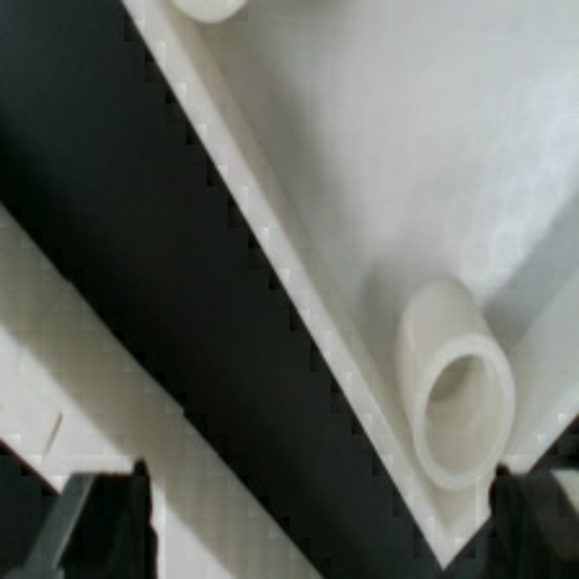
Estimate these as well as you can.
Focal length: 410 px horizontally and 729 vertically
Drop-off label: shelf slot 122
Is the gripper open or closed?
The gripper is open, with its two dark fingers far apart.
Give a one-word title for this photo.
Corner
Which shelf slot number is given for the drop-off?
Shelf slot 122
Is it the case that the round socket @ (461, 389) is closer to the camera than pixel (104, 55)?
nope
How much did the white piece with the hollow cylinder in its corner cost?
The photo can't show what that piece cost, so I can't tell.
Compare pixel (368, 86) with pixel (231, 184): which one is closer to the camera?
pixel (231, 184)
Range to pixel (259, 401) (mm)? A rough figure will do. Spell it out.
one hundred sixty-one millimetres
